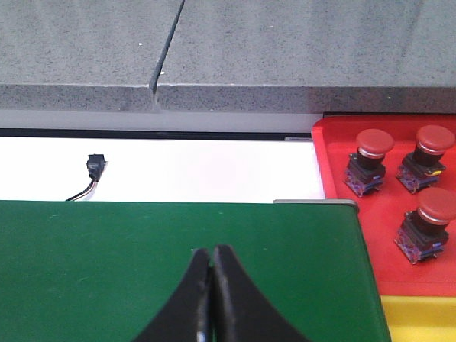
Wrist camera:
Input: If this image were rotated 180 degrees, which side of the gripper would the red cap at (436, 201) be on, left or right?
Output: Left
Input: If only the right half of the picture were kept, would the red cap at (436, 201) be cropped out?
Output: No
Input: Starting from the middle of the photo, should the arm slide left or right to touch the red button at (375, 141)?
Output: Right
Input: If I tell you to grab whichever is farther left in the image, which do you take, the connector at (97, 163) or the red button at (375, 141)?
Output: The connector
